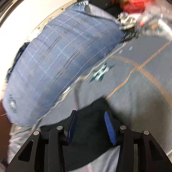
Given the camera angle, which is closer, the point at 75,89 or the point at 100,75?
the point at 100,75

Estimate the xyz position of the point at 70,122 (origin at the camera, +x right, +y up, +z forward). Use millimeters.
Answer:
(-19, -41, 86)

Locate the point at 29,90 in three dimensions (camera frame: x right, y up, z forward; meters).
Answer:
(-0.401, -0.028, 0.477)

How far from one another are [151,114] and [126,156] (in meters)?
0.11

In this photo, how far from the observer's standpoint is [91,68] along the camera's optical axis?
15.61 inches

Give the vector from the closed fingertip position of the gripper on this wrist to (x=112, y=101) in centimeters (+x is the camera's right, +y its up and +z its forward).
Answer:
(5.5, 0.9, 5.9)

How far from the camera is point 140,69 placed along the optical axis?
0.18 m

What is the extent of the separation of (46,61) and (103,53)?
35.2cm

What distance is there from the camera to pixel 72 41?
1.392 feet

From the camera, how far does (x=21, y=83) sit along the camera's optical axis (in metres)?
0.47

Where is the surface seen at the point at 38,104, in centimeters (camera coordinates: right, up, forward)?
(-33.8, -12.7, 50.1)

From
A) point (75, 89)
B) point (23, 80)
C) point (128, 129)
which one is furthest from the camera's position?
point (23, 80)

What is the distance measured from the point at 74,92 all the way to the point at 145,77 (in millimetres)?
269

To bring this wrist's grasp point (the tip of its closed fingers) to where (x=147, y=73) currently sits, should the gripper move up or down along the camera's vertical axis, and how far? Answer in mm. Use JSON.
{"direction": "up", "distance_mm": 78}

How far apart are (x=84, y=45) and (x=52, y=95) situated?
36.4cm

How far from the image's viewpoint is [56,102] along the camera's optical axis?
1.524 ft

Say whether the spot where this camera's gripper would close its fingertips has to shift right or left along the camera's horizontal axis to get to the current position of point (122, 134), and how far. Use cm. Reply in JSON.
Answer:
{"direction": "right", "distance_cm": 2.8}

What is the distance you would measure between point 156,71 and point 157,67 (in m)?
0.02

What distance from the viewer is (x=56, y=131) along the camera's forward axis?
0.222 feet

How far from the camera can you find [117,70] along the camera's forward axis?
24.3cm

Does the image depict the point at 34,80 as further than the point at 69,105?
Yes

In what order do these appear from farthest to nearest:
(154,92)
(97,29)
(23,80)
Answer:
(23,80)
(97,29)
(154,92)

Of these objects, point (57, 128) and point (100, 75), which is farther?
point (100, 75)

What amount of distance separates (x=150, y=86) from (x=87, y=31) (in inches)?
17.82

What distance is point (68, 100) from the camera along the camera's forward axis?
1.106 feet

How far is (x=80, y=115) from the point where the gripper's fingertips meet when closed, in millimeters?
95

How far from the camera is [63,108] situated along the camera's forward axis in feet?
1.08
